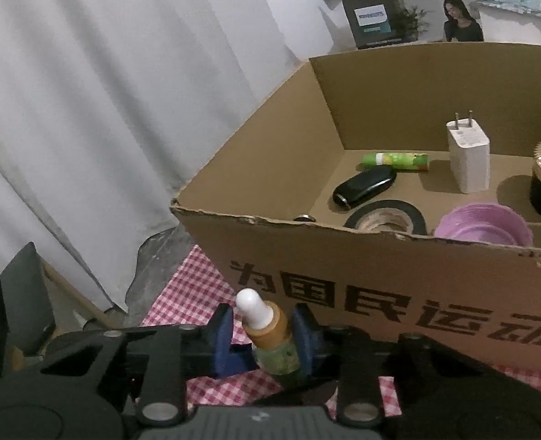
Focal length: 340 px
<question>How far are pixel (269, 248) and pixel (219, 166) from each other?
1) 7 inches 2) 29 inches 3) 3 inches 4) 14 inches</question>
<answer>3</answer>
<question>Is pixel (109, 271) or pixel (269, 248) the nearer one?
1) pixel (269, 248) 2) pixel (109, 271)</question>
<answer>1</answer>
<question>Find the depth of pixel (219, 166).
1) 13 inches 2) 4 inches 3) 6 inches 4) 9 inches</question>
<answer>4</answer>
<question>depth from camera for pixel (71, 205)
1) 14 inches 2) 60 inches 3) 37 inches 4) 23 inches</question>
<answer>3</answer>
<question>Measure pixel (71, 205) to pixel (434, 40), straight line.
1) 50 inches 2) 135 inches 3) 82 inches</question>
<answer>1</answer>
